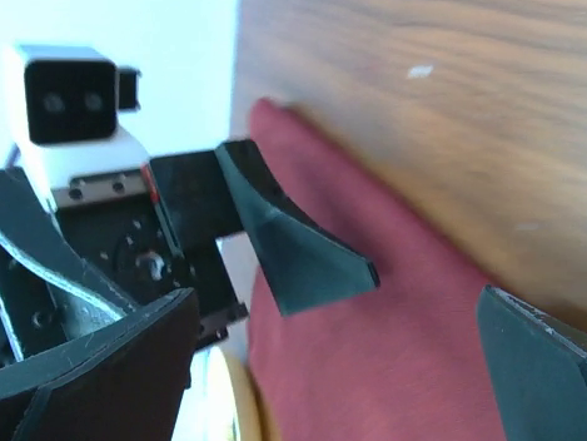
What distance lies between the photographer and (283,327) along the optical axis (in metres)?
0.390

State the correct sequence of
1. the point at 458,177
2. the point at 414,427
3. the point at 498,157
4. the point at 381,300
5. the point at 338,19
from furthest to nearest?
the point at 338,19
the point at 381,300
the point at 414,427
the point at 458,177
the point at 498,157

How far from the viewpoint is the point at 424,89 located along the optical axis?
0.654ft

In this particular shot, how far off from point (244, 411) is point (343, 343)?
0.222 metres

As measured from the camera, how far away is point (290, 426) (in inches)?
14.86

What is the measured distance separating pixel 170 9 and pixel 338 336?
420 mm

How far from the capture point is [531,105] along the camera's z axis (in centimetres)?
14.3

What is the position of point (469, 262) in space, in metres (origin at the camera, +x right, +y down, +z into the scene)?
(0.063, 0.015, 0.171)

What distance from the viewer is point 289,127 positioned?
0.351m

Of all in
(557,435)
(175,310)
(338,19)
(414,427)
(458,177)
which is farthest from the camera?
(338,19)

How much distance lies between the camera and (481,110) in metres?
0.165

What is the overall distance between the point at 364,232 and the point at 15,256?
0.487 ft

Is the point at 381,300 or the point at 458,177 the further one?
the point at 381,300

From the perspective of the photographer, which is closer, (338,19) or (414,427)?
(414,427)

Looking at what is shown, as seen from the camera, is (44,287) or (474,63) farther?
(44,287)

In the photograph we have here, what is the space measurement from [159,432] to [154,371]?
16 mm

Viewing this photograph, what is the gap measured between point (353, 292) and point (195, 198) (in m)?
0.098

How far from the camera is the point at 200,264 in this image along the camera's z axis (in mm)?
260

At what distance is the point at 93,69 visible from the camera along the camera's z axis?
0.238 meters

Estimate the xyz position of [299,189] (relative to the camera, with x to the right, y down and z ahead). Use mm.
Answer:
(5, -21, 338)

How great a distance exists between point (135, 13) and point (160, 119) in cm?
11.4

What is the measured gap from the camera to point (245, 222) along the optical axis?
0.881 feet

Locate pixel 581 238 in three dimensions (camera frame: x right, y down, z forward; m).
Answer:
(0.078, 0.005, 0.126)
